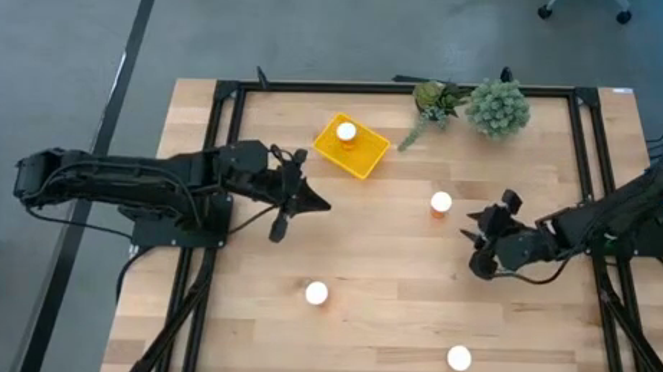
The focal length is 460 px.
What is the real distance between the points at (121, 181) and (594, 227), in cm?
80.4
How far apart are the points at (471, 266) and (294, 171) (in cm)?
39.1
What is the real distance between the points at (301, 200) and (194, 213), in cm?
23.0
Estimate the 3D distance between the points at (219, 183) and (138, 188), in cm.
19.5
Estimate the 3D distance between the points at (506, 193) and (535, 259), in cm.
17.7
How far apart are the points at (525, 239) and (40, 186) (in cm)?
81.1
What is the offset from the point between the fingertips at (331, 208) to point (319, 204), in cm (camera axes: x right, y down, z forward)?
-2.0, -1.0, -1.8
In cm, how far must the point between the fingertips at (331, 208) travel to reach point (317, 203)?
3.0
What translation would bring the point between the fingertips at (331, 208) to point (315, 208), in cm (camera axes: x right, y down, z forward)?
-2.8, -0.2, -2.1
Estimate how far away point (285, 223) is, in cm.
82.5
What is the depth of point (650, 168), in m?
0.706
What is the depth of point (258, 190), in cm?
83.6
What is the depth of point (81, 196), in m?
0.802
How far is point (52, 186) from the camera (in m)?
0.728
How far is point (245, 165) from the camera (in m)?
0.758
